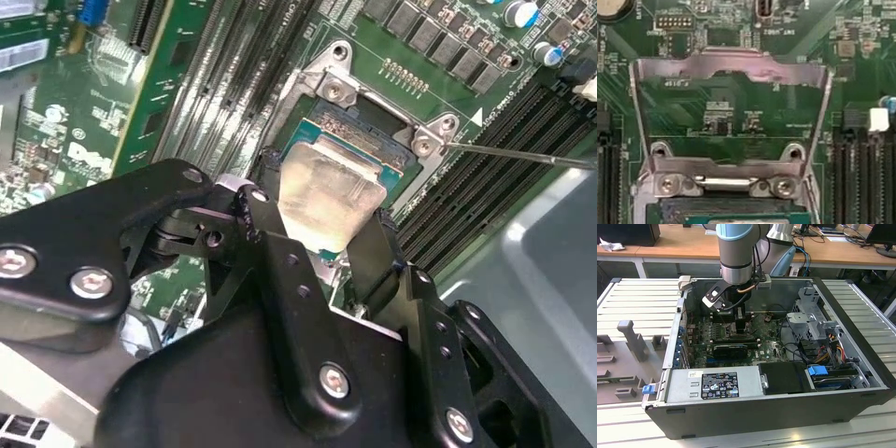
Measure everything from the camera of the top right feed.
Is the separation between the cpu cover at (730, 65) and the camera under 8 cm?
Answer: no
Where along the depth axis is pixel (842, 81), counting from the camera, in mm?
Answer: 189 mm
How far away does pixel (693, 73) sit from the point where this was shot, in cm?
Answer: 18.6 cm
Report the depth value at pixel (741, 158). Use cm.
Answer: 18.6 cm
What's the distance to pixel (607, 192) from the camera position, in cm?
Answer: 18.1 cm
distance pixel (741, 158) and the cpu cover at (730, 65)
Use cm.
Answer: 3.9 cm
